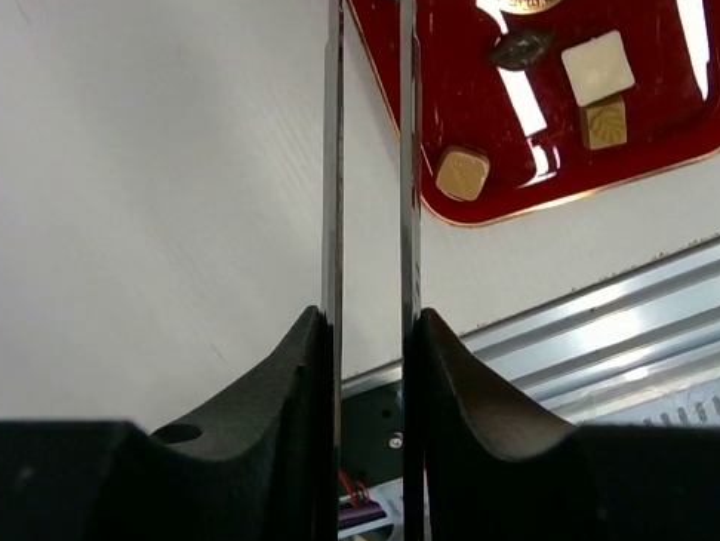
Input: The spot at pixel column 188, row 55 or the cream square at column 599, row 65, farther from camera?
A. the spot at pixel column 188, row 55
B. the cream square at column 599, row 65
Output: A
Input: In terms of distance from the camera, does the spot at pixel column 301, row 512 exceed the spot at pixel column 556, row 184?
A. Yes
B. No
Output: B
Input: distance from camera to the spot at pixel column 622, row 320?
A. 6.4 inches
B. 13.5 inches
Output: B
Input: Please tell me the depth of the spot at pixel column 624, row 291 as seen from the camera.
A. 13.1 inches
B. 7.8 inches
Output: A
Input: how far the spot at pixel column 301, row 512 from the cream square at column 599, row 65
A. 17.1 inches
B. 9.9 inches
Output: B
